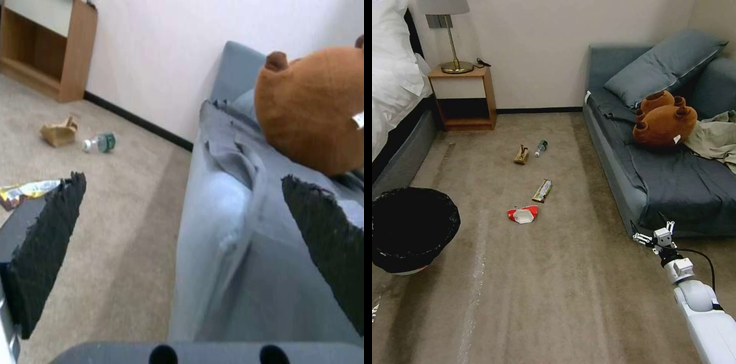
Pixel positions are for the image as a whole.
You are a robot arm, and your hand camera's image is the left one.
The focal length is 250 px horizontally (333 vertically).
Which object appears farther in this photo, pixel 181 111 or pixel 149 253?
pixel 181 111

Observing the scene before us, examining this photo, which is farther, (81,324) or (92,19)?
(92,19)

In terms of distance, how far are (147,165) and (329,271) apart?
1108 mm

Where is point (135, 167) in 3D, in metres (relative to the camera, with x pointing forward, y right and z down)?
(1.105, -0.211, -0.049)

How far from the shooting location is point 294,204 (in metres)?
0.12

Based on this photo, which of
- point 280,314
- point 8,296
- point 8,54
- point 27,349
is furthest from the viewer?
point 8,54

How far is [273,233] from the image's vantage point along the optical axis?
0.622ft

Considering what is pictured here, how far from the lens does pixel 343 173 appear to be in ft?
1.74

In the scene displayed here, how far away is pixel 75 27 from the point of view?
4.414 ft

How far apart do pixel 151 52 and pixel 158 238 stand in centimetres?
117.0

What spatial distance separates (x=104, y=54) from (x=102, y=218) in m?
1.22

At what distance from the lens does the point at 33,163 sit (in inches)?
30.13

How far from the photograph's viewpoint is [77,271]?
1.680 ft

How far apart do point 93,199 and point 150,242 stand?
0.21 m

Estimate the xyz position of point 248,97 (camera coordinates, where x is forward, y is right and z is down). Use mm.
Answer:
(1264, 333, -319)

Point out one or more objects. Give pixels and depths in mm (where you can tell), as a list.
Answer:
- small green-capped bottle (98, 143): 1041 mm
- tan paper scrap (58, 132): 927 mm
- gold snack-bar wrapper (25, 191)

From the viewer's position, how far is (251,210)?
0.20 m

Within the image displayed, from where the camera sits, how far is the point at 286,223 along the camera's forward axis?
19.6 centimetres
